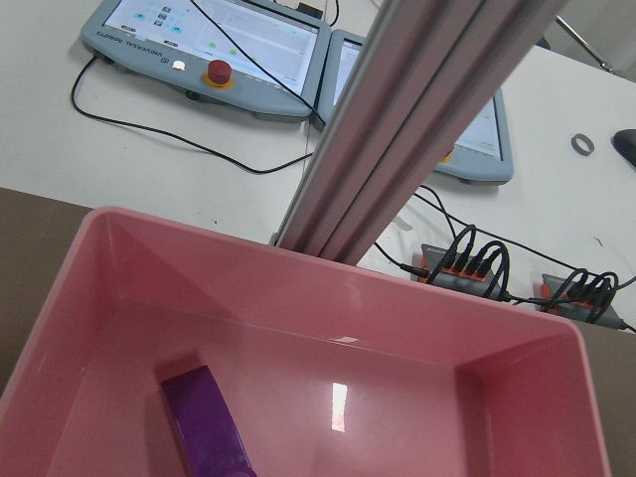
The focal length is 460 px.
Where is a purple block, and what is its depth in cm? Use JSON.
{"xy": [213, 451], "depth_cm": 26.5}
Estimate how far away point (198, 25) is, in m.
0.635
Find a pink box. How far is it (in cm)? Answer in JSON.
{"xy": [352, 372], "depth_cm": 35.6}
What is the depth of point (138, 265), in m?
0.296
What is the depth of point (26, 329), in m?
0.304
